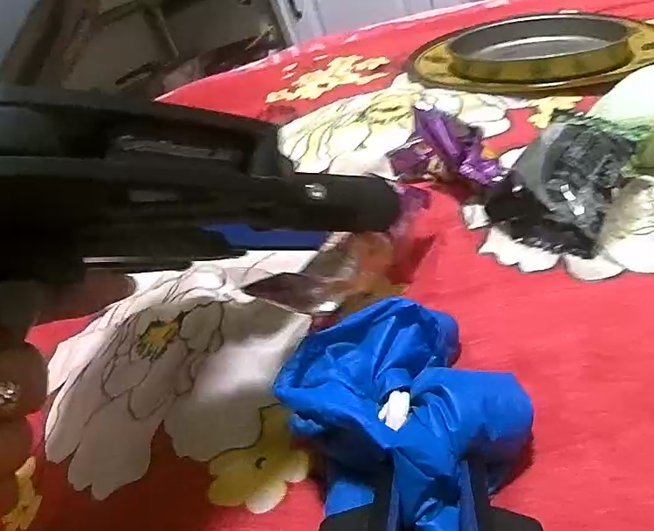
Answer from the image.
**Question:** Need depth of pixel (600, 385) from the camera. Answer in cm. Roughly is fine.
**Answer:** 13 centimetres

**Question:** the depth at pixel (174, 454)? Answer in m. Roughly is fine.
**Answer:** 0.17 metres

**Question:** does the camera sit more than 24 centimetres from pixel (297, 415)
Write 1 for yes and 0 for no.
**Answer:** 0

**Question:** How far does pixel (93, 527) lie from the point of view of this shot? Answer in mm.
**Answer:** 156 millimetres

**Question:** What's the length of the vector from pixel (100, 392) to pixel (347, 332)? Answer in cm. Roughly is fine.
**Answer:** 13 centimetres

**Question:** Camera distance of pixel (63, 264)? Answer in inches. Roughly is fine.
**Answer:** 5 inches

